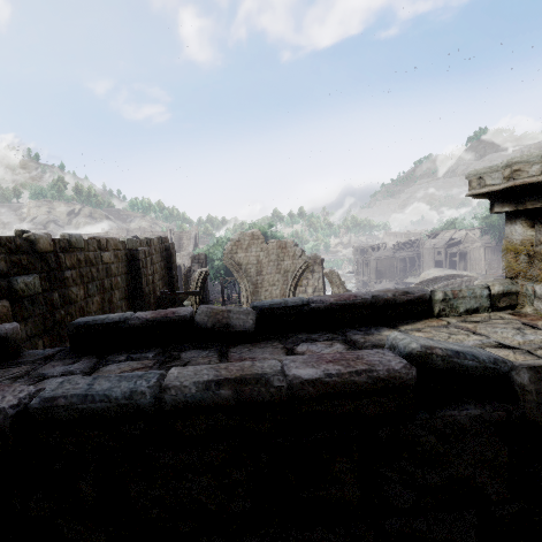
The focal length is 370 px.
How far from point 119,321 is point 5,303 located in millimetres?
4380

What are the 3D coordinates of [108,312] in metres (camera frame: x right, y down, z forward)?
(-4.93, 1.25, 10.87)

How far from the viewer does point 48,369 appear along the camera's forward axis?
8.98ft

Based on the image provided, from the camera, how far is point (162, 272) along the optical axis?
1780cm

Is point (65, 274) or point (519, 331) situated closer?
point (519, 331)

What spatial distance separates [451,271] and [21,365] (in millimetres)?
71447

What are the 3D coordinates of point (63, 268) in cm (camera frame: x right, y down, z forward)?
(-487, -6, 840)

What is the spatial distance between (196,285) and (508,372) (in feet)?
72.9

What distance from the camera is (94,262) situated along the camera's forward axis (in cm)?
1008

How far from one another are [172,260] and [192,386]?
58.8 ft

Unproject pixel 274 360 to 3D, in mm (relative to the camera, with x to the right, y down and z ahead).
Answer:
(15, 448, 1819)

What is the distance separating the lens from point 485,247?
66.0 m

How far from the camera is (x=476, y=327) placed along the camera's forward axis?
3.11 metres

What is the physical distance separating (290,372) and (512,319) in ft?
8.49

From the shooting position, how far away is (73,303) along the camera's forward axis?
8.68 metres

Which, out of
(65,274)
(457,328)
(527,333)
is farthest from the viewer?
(65,274)

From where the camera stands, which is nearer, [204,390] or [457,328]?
[204,390]

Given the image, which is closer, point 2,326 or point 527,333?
point 527,333

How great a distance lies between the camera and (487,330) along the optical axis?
3.00 meters

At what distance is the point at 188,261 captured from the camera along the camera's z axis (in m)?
64.9

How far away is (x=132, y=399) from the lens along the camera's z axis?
152cm

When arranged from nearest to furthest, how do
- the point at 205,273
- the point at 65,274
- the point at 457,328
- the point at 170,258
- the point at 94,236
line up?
the point at 457,328, the point at 65,274, the point at 94,236, the point at 170,258, the point at 205,273

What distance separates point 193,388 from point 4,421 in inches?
30.9
